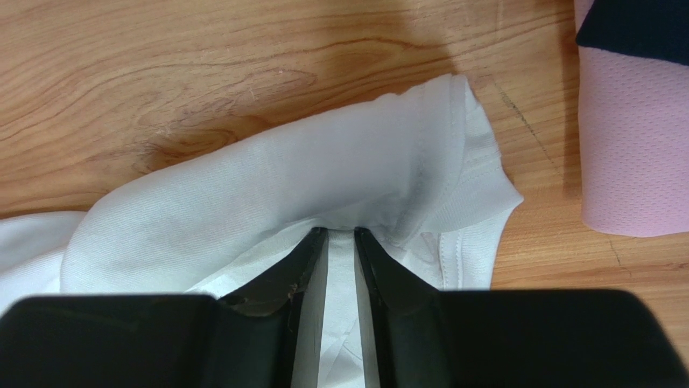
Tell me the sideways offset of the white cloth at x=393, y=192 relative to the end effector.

0.8 inches right

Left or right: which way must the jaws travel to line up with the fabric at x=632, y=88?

right

